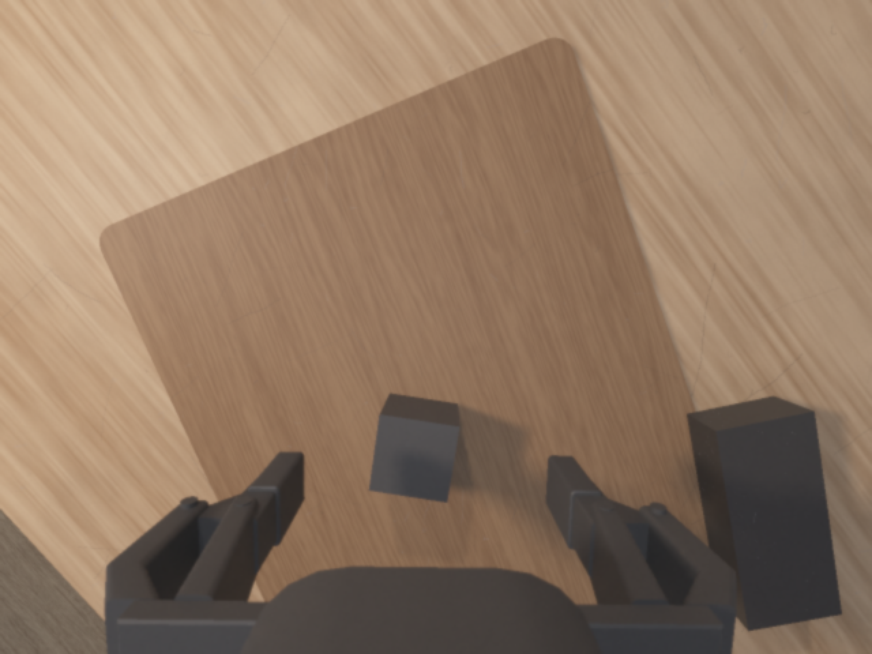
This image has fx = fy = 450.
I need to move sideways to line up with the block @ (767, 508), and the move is 16.4 cm to the right.
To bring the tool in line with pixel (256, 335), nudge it left.
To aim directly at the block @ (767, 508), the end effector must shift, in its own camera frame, down.
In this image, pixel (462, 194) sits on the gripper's right.
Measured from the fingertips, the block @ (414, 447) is 3.8 cm away.
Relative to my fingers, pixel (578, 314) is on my right.
